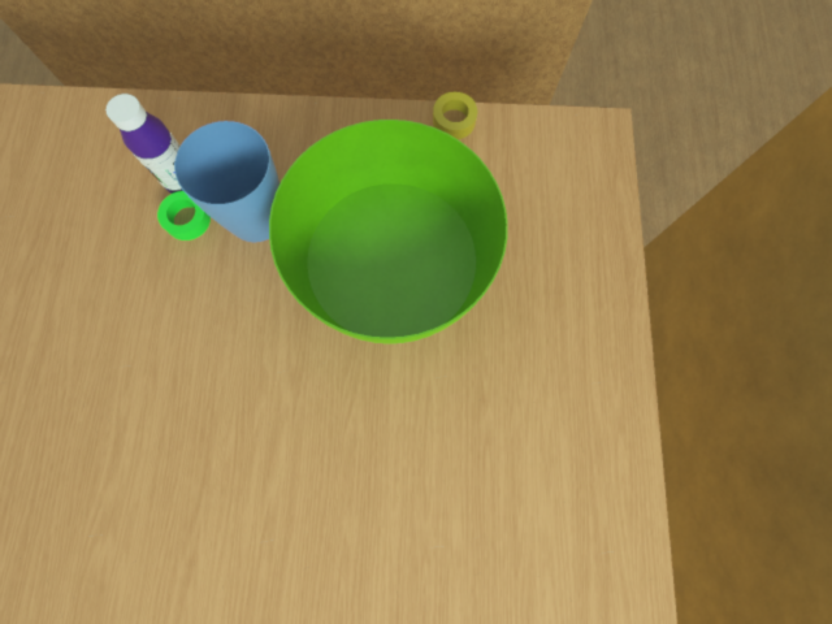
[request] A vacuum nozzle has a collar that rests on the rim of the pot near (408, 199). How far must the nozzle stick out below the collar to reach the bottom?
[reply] 9.5 centimetres
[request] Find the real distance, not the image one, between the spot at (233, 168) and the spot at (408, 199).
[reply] 19.6 centimetres
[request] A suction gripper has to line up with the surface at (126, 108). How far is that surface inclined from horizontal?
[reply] 0°
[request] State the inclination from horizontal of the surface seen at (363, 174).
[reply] 77°
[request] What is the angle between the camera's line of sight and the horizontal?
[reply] 75°
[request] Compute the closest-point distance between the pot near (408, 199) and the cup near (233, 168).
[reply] 1.0 centimetres
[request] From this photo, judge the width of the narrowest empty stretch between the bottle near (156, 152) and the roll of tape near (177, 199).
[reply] 0.6 centimetres
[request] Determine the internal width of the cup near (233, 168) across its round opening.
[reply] 8.7 centimetres
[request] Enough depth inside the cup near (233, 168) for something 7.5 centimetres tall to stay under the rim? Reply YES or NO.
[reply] YES
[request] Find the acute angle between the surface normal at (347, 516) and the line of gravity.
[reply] 0°
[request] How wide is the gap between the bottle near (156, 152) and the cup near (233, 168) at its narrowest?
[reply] 3.7 centimetres
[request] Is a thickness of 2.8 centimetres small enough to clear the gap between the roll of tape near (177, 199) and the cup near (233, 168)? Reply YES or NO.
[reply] NO
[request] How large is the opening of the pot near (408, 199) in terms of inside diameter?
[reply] 22.1 centimetres
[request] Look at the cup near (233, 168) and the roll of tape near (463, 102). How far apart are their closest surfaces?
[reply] 20.0 centimetres
